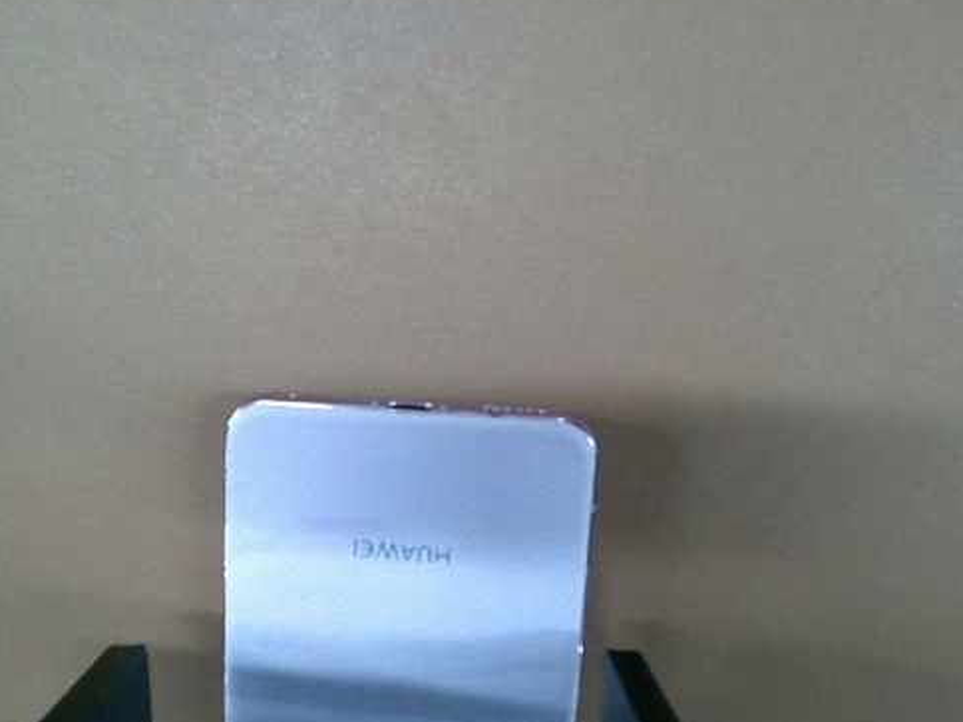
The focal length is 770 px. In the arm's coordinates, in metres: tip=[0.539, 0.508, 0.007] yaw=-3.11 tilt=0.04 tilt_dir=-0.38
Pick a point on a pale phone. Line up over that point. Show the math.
Pale phone: at (408, 601)
Going straight down, the gripper lands at: (382, 669)
Offset right in the picture ≈ 0.007 m
Offset up in the picture ≈ 0.018 m
Picture right, in the arm's axes = (cos(yaw), sin(yaw)) = (cos(-3.11), sin(-3.11)) = (-1.000, -0.032)
Picture up, in the arm's axes = (-sin(yaw), cos(yaw)) = (0.032, -1.000)
Move = offset right × picture right + offset up × picture up = 0.007 × (-1.000, -0.032) + 0.018 × (0.032, -1.000) = (-0.006, -0.018) m
New position = tip + move = (0.539, 0.508) + (-0.006, -0.018) = (0.533, 0.490) m
Length of the move = √((-0.006)² + (-0.018)²) = 0.019 m
Lined up before the move (within 0.02 m)? 0.019 < 0.02, so yes
